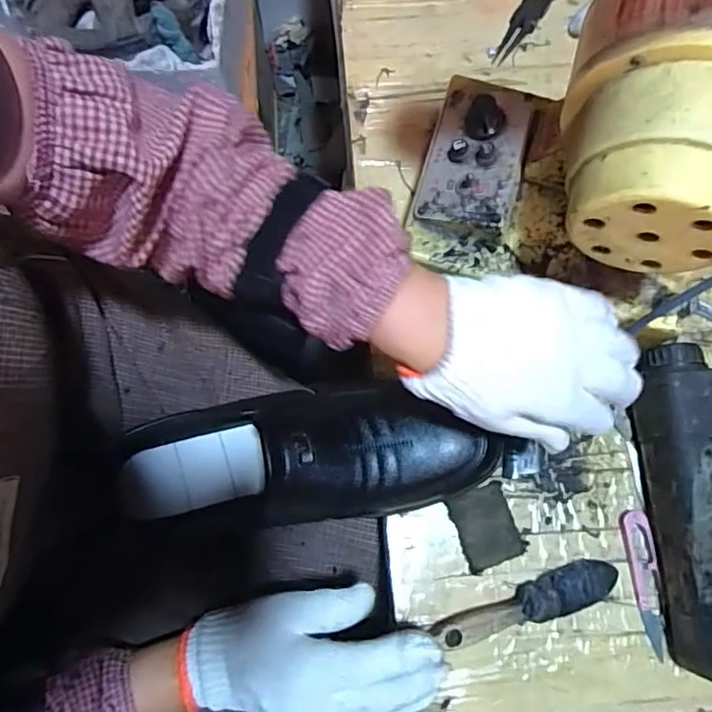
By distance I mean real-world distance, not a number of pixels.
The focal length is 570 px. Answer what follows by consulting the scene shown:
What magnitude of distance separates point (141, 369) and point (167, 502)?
0.105 meters

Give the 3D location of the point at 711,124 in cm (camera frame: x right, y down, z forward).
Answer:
(17.3, -11.3, 27.8)

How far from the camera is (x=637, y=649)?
411 mm

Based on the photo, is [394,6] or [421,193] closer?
[421,193]

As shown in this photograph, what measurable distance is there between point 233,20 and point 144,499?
79.2 cm

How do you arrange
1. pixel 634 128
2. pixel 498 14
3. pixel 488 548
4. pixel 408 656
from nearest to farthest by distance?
pixel 634 128, pixel 408 656, pixel 488 548, pixel 498 14

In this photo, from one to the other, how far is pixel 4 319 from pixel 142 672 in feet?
0.822

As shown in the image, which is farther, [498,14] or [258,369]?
[498,14]

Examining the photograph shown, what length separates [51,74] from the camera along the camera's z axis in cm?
25.0

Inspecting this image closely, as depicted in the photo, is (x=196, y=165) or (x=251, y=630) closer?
(x=196, y=165)

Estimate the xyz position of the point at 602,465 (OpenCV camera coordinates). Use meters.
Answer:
(0.191, 0.085, 0.443)

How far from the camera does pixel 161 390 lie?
449 millimetres

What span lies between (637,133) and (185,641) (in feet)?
1.348

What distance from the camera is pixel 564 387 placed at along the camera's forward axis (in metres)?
0.311

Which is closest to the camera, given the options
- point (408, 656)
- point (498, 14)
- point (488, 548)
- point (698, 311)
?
point (408, 656)

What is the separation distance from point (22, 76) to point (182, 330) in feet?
0.835

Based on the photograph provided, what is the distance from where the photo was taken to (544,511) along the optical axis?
0.434 metres

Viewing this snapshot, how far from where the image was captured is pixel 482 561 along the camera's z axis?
414 millimetres

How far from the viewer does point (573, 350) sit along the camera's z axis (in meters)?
0.321

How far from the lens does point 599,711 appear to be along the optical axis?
0.398 meters

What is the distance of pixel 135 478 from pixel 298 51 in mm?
960

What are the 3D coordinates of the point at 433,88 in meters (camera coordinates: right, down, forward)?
(0.072, -0.247, 0.528)

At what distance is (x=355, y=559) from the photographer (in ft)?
1.545
